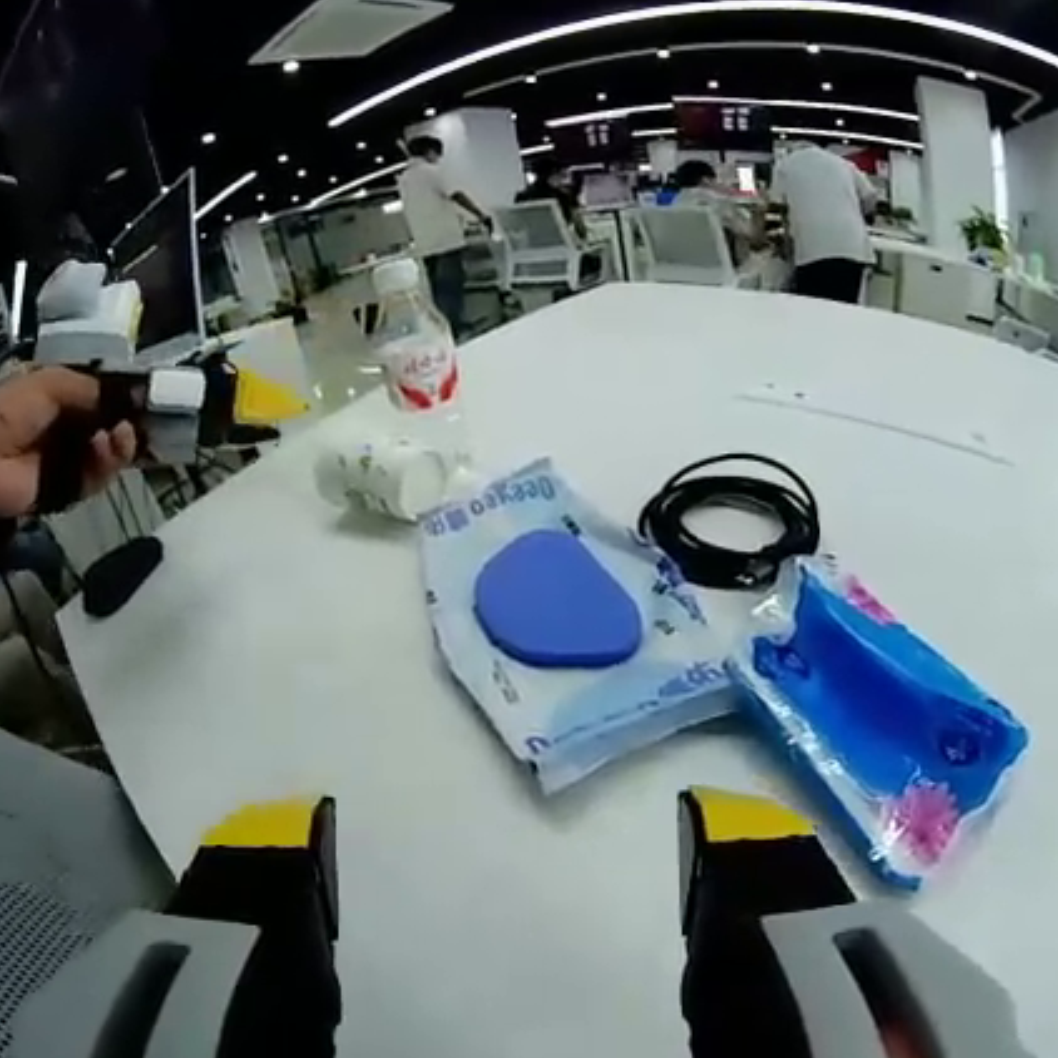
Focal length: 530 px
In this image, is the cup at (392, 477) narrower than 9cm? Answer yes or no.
Yes
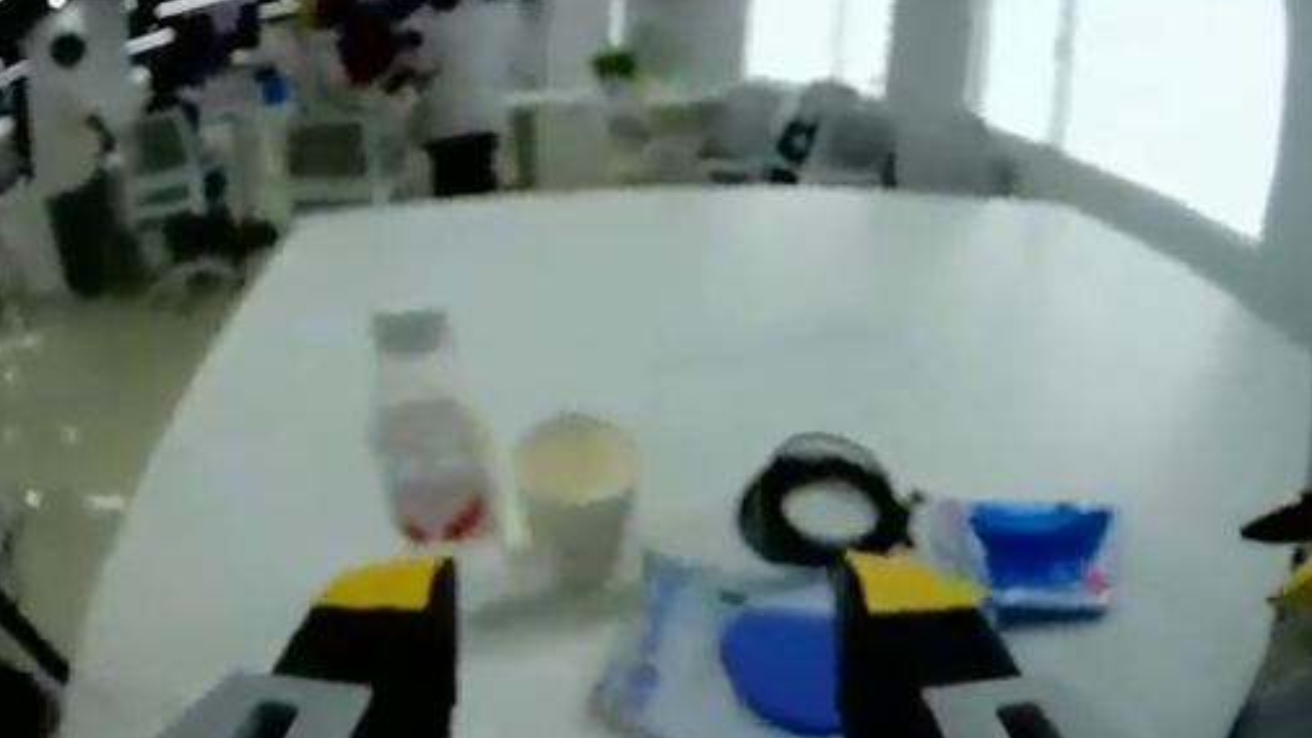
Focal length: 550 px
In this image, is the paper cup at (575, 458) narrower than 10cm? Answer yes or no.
Yes
